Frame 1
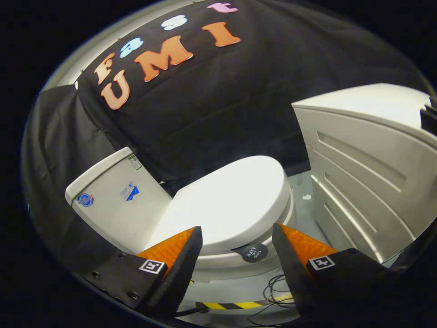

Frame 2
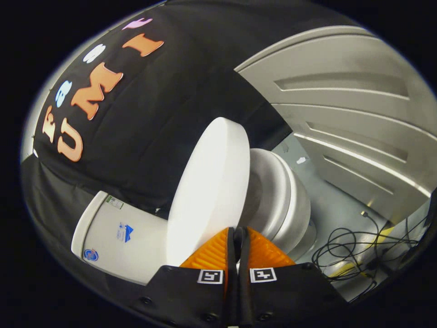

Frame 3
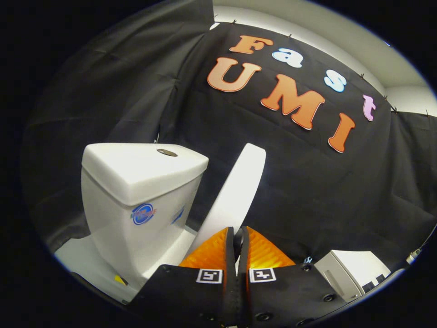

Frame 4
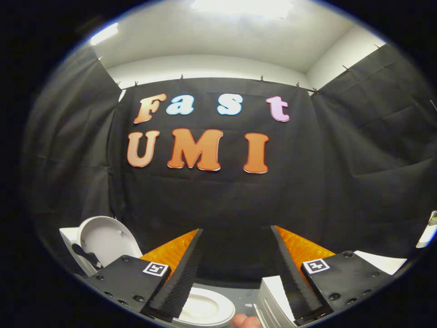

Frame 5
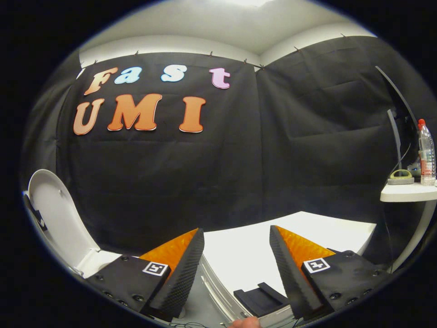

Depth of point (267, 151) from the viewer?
Around 1200 mm.
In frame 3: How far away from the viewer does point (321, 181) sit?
Around 878 mm.
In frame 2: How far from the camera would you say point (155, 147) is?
Around 961 mm.
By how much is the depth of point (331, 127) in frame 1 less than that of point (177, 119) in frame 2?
663 mm.
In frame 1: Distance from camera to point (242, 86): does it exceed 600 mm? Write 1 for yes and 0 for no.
1
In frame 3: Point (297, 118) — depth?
Around 871 mm.
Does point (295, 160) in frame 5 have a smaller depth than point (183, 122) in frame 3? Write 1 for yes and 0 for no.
1
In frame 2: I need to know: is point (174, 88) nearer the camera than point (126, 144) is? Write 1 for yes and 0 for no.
1
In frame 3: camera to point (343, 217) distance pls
Around 830 mm.
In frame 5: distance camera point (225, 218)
Around 1136 mm.
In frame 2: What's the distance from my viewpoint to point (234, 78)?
Around 787 mm.
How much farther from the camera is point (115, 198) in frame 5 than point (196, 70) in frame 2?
202 mm.
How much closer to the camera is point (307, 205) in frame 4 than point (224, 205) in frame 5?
216 mm.
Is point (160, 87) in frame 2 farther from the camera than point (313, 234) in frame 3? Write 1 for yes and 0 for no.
0
